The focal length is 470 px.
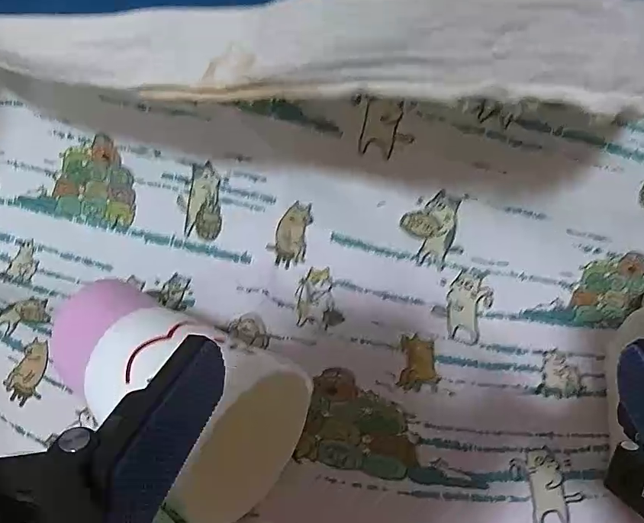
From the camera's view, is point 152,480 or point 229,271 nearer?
point 152,480

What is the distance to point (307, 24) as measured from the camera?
6.40 inches

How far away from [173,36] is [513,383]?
0.27 meters

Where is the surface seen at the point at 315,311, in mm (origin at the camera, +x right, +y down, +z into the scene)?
(-5, 32, 299)

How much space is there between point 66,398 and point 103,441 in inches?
7.33

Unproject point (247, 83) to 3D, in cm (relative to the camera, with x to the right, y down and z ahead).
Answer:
(-3.4, -7.3, 18.7)

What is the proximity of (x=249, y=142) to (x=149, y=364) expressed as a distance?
16.8cm

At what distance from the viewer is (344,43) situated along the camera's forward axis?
16.0 cm

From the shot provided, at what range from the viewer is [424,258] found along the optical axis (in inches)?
12.14

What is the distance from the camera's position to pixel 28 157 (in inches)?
12.32

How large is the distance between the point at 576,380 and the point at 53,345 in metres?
0.30

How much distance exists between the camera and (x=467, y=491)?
210 millimetres

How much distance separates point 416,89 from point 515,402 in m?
0.19

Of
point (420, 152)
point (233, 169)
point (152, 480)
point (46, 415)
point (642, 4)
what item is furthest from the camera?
point (233, 169)

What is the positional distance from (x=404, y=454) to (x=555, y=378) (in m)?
0.12

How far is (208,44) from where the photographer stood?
0.621ft

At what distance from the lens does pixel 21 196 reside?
0.32 meters

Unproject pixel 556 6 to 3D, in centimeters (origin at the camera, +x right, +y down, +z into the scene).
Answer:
(7.7, -8.6, 12.7)

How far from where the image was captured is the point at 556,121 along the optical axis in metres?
0.25

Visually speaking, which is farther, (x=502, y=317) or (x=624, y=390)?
(x=502, y=317)

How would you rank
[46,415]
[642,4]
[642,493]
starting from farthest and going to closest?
[46,415] → [642,493] → [642,4]

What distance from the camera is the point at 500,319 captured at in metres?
0.30

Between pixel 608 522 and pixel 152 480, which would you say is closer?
pixel 152 480
